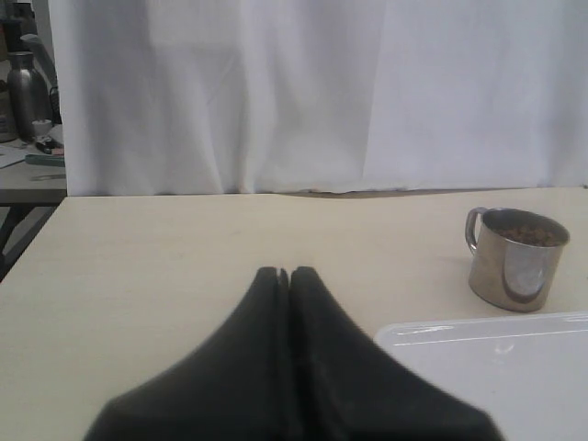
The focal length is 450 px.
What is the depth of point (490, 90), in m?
0.662
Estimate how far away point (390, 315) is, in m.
0.448
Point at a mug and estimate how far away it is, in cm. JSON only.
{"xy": [517, 248], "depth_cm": 43.5}
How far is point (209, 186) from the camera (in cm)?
68.4
